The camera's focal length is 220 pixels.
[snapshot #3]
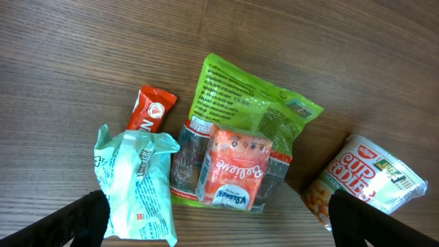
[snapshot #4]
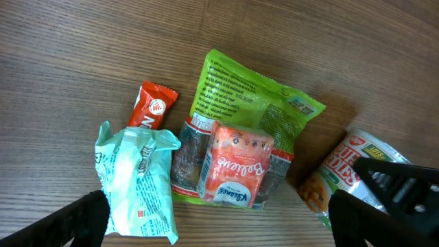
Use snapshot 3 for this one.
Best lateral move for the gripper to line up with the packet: left.
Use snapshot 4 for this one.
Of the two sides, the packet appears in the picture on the left.
